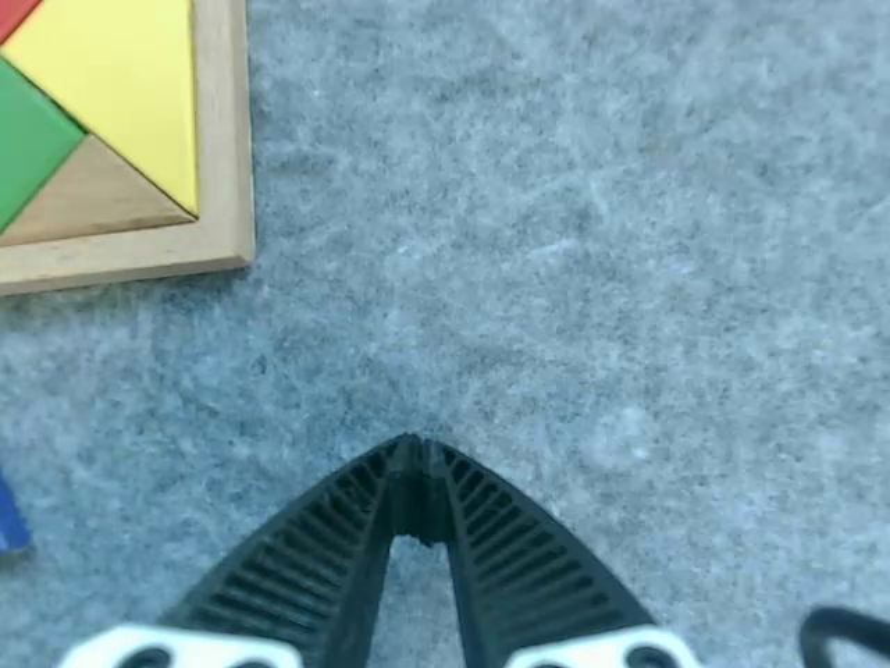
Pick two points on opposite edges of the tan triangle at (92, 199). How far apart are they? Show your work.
Real span ≈ 2.3 cm
Endpoints: (85, 138), (97, 234)
Apparent span = √((97 - 85)² + (234 - 138)²) = 97 px
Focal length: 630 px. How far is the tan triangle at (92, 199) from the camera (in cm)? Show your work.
Depth = focal length × real span / apparent span = 630 × 2.3 / 97 = 14.9 cm
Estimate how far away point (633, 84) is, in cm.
14.5
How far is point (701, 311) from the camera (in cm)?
13.6
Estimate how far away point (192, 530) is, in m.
0.140
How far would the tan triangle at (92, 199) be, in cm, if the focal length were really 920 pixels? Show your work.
Depth = focal length × real span / apparent span = 920 × 2.3 / 97 = 21.8 cm
